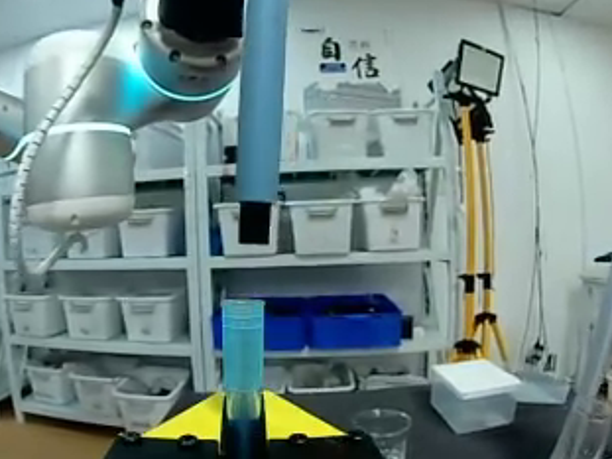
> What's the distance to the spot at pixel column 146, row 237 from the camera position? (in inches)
Depth: 74.0 in.
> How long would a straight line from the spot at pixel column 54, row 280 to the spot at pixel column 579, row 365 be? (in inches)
Best guess: 138.5 in.
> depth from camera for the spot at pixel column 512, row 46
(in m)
Estimated at 2.443 m.
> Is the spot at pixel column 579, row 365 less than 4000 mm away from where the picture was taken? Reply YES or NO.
YES.
